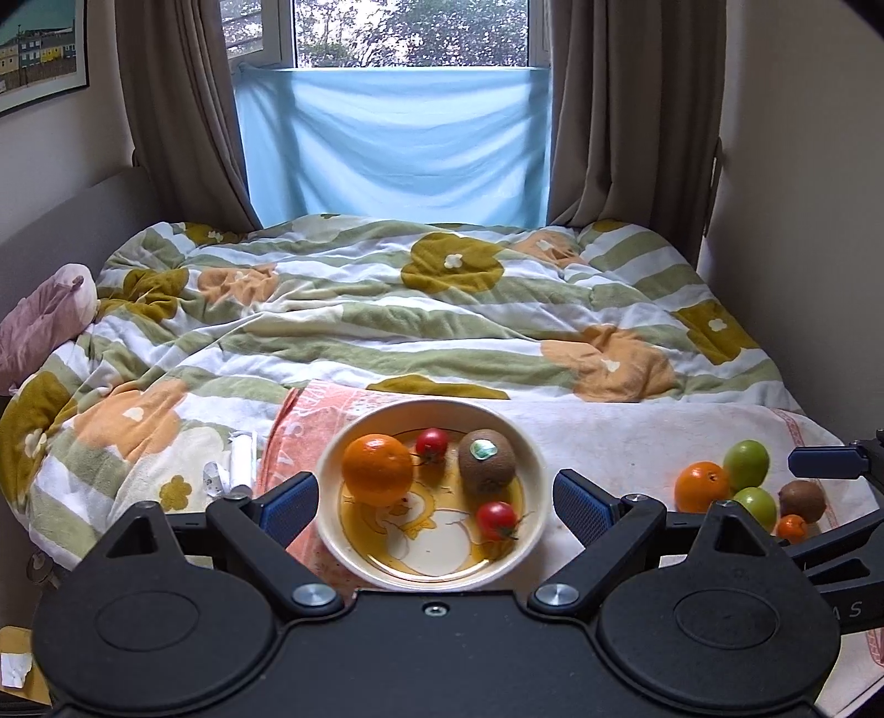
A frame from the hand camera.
* **the kiwi at 486,459 real width:** 49 mm
* **estimated width of the small orange fruit at 375,464:** 59 mm
* **Euclidean the flowered quilt at 210,322–the white bowl at 449,415:** 797 mm
* **less depth (the white bowl at 449,415 vs the flowered quilt at 210,322):** the white bowl
